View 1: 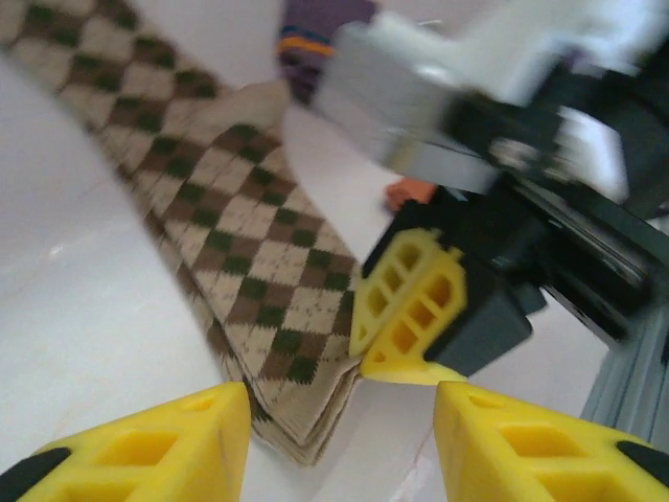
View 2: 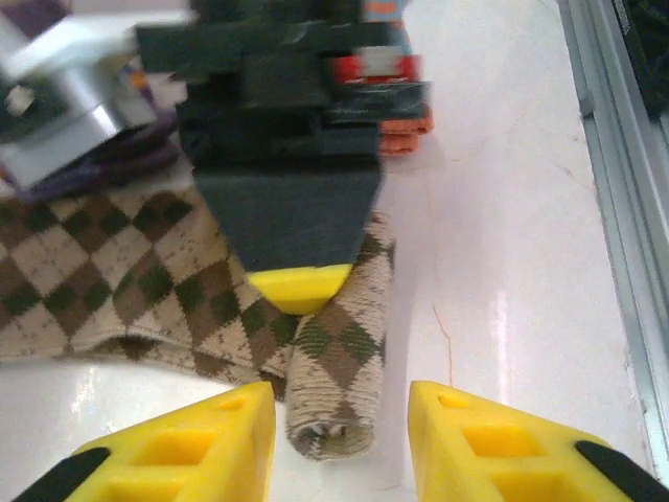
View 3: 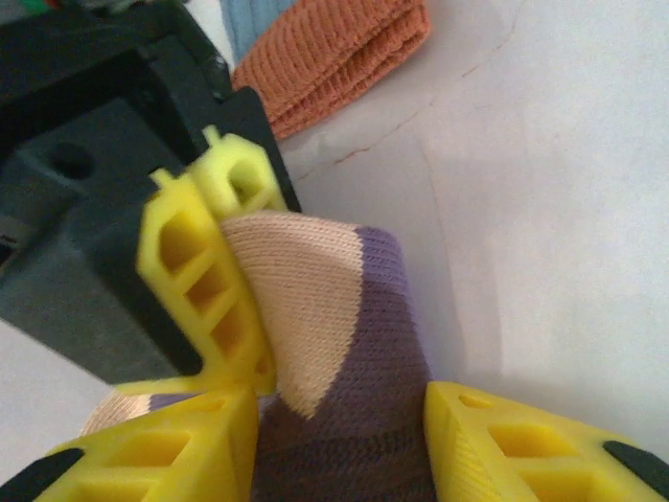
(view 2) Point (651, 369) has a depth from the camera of 17.1 centimeters.
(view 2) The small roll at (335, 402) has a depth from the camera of 12.9 centimeters.
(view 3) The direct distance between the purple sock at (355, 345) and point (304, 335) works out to 1.1 centimeters.
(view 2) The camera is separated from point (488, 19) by 29.4 centimeters.
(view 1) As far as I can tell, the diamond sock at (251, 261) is 19.8 centimeters from the camera.
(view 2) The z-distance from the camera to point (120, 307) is 15.9 centimeters.
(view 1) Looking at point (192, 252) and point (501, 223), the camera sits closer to point (501, 223).
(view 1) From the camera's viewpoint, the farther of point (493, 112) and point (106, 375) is point (106, 375).
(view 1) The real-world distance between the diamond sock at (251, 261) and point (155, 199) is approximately 5.3 centimeters.
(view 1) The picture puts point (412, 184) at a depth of 25.8 centimeters.
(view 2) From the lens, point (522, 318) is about 18.3 centimeters away.
